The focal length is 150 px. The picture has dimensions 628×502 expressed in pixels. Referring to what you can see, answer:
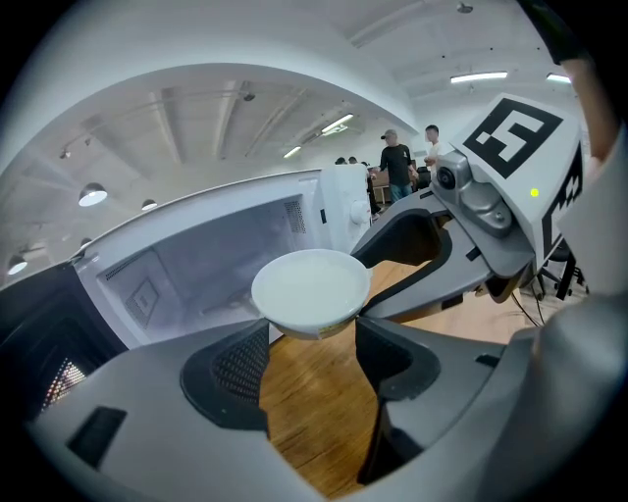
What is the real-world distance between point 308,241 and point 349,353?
0.189 meters

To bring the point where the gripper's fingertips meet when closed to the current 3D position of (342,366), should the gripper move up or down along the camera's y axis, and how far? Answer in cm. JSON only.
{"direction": "down", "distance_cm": 11.3}

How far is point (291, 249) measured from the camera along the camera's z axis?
0.301 meters

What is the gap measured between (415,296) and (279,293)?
0.303 ft

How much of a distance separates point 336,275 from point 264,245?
0.359 m

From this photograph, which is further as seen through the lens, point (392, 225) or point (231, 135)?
point (231, 135)

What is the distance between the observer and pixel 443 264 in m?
0.076

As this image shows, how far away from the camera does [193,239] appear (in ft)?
1.046

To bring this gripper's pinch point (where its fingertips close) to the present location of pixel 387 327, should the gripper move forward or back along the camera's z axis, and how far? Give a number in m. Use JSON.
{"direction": "back", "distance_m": 0.043}

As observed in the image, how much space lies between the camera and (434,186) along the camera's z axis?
0.348 feet

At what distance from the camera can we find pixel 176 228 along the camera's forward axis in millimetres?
118

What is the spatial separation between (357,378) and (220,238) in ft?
1.407

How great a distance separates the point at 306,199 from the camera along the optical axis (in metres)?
0.214

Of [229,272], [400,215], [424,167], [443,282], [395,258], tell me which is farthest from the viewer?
[424,167]

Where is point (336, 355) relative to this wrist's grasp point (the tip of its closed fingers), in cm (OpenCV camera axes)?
(2.7, 10.7, 8.5)

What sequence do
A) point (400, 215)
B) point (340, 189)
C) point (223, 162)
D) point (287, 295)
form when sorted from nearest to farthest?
point (287, 295)
point (400, 215)
point (340, 189)
point (223, 162)

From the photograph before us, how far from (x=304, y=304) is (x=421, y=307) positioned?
76 millimetres

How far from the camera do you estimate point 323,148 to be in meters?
4.866

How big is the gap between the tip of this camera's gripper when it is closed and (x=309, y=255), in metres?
0.054

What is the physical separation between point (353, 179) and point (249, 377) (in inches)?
10.49

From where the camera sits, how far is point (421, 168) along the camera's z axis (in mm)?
3168

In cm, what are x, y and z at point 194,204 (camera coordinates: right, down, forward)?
(-12.1, -4.7, 12.5)

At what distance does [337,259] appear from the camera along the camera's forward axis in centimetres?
12.7

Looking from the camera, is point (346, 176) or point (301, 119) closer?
point (346, 176)

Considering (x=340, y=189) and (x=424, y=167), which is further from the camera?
(x=424, y=167)

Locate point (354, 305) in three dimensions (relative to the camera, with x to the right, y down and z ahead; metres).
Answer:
(0.029, 0.038, 0.096)

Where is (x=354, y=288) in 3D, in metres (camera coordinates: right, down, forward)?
(0.031, 0.029, 0.106)
